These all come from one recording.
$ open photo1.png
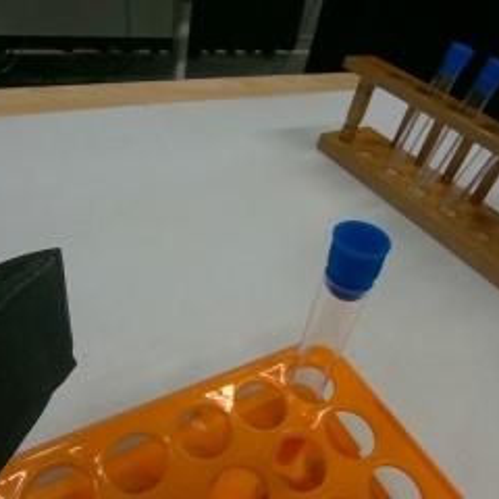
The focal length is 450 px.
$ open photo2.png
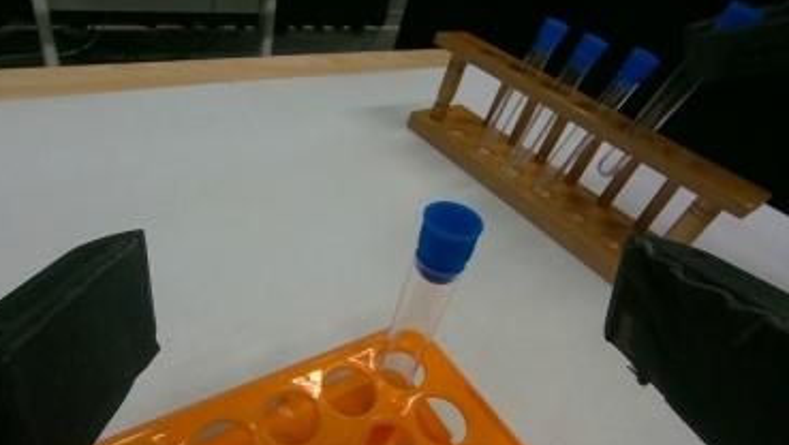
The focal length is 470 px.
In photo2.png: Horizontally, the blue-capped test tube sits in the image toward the right.
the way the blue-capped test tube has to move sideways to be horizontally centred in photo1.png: left.
